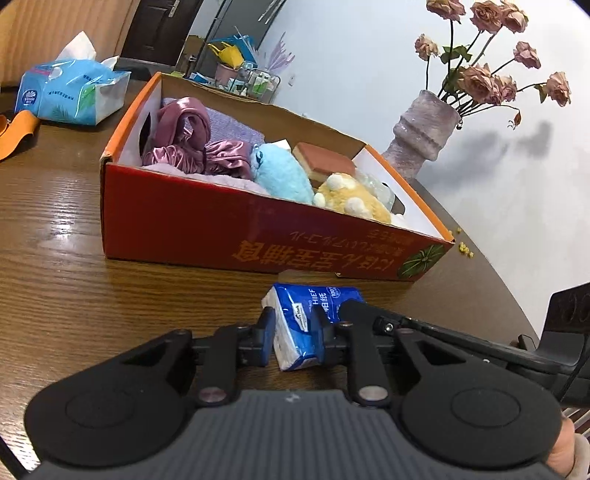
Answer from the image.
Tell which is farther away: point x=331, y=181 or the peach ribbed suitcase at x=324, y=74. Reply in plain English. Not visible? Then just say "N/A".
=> N/A
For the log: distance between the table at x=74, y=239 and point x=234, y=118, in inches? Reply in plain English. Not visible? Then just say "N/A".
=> The distance is about 9.7 in.
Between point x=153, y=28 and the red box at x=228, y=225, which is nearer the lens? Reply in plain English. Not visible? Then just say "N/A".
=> The red box at x=228, y=225, it seems.
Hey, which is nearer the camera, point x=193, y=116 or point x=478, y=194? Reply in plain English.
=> That would be point x=193, y=116.
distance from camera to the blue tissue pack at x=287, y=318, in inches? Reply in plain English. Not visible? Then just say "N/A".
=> I'd estimate 6.0 in.
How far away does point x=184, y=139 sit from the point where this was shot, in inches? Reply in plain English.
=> About 8.0 in.
